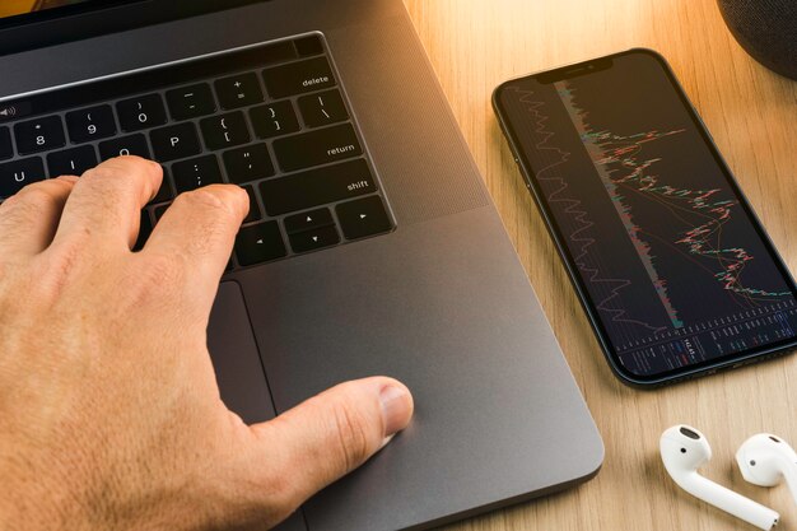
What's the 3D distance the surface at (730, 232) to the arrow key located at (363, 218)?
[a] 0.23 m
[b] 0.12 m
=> b
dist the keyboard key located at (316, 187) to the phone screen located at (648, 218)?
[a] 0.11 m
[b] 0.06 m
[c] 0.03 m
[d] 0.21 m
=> a
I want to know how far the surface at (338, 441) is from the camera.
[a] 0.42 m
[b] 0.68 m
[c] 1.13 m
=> a
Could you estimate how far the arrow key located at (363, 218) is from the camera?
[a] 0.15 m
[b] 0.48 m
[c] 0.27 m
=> b
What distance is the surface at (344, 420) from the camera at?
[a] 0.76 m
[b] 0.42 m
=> b
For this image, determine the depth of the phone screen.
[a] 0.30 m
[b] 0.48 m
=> b
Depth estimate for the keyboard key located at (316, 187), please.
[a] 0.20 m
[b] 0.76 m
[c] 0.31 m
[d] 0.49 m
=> d
